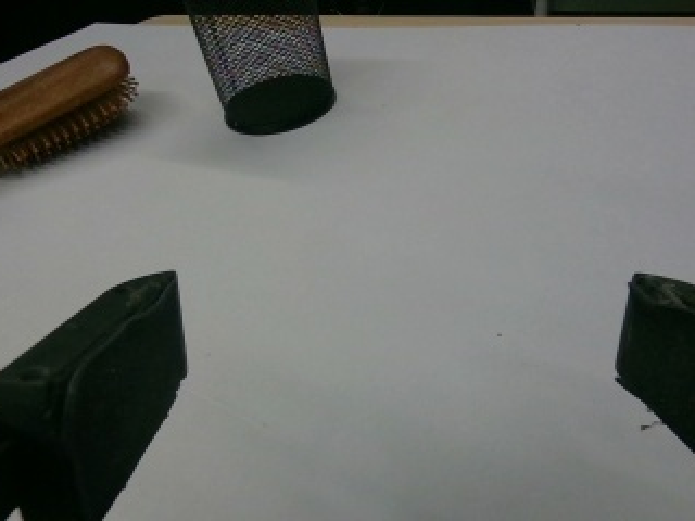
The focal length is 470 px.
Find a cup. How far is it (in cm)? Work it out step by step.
Position in the image: (257, 35)
Edges: (210, 71), (324, 47)
Size in the image = √((324 - 210)² + (71 - 47)²) = 116 px
Physical size ≈ 7.6 cm
Depth = focal length · physical size / size in the image = 470 · 7.6 / 116 = 30.8 cm
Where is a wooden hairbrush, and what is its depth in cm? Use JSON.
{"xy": [48, 111], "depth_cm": 31.7}
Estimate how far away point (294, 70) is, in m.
0.302
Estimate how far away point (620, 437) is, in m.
0.143
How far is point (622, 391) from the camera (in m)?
0.153
